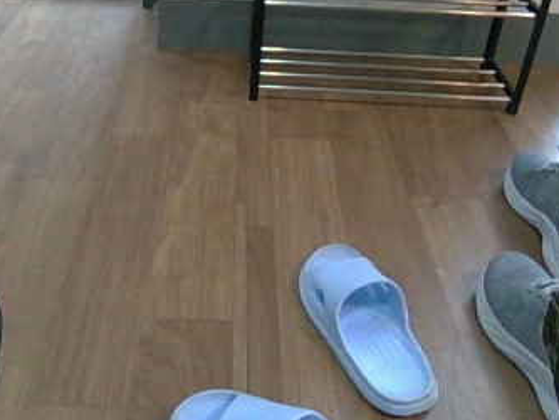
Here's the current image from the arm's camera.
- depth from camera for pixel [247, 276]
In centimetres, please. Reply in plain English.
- From the viewpoint of this photo, pixel [247, 276] is 83.8 centimetres away.
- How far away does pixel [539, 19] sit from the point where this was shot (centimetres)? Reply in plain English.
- The camera is separated from pixel [539, 19] by 126.0 centimetres.
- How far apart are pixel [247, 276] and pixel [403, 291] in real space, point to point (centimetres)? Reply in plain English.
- From pixel [247, 276] to pixel [403, 291] it is 18.9 centimetres.
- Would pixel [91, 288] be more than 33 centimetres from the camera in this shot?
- Yes
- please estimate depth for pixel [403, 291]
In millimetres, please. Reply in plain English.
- Looking through the camera, pixel [403, 291] is about 840 millimetres away.
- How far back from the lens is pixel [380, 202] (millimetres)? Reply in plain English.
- The z-distance from the camera to pixel [380, 202] is 984 millimetres.
